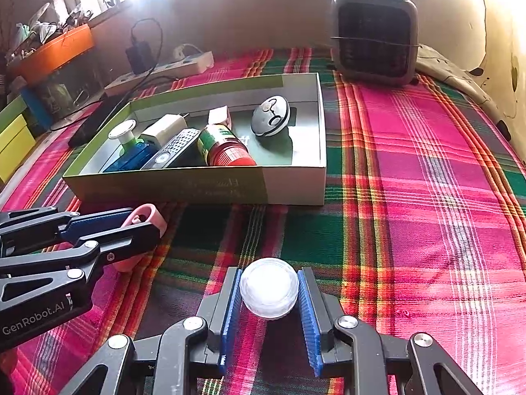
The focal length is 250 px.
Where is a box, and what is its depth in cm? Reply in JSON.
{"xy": [292, 175], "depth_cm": 14.9}
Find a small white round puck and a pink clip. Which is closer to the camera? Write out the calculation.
Small white round puck: at (269, 283), depth ≈ 10.8 cm
Pink clip: at (149, 211), depth ≈ 15.3 cm
Compare the depths: 10.8 < 15.3
Closer to the camera: small white round puck
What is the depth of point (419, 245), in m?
0.14
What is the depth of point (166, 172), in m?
0.16
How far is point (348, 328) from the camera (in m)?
0.07
